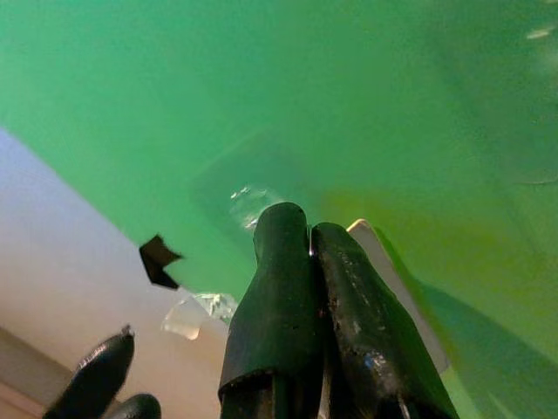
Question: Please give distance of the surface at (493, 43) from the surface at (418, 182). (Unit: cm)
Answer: Somewhere around 3.8cm.

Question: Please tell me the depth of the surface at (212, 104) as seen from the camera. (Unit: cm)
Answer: It's roughly 11.0cm from the lens.

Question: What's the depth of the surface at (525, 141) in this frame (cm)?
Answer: The surface at (525, 141) sits about 7.9cm away.

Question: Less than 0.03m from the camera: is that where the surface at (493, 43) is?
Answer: No

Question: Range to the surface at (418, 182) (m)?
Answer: I'd estimate 0.097m.

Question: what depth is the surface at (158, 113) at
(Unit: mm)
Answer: It's about 123mm away.

